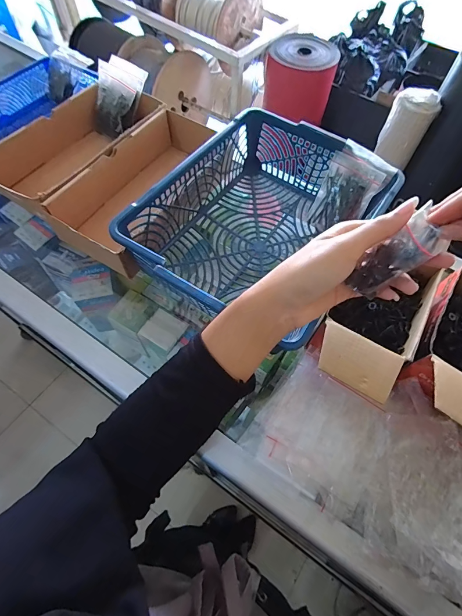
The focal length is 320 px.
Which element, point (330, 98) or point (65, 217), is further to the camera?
point (330, 98)

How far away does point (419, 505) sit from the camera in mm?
264

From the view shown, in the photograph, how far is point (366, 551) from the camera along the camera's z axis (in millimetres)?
269

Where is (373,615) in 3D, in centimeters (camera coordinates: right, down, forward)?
(48.0, 103.5, 105.9)

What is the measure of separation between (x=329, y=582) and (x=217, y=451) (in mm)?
1242

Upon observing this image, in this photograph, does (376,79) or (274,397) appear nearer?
(274,397)

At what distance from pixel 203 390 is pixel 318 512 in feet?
0.495

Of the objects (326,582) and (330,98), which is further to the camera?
(330,98)

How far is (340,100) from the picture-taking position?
1.328 metres

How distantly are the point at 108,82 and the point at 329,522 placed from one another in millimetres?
641

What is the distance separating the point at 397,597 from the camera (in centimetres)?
25.6

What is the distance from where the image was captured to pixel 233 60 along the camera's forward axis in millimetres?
1106

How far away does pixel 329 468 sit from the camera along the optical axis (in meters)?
0.283

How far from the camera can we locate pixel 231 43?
1.221 metres

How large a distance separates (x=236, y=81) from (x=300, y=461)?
125.6cm

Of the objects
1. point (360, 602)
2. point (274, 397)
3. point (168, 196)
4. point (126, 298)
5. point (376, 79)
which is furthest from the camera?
point (376, 79)

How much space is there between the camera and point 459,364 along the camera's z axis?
0.292 metres

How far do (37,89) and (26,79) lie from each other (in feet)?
0.071

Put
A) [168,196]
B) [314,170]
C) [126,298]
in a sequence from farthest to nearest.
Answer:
[126,298]
[314,170]
[168,196]

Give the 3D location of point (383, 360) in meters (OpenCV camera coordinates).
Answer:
(0.130, 0.045, 0.273)

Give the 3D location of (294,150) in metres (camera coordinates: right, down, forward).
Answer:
(0.090, -0.220, 0.460)

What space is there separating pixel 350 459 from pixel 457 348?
141 mm

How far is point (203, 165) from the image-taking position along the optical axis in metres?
0.417
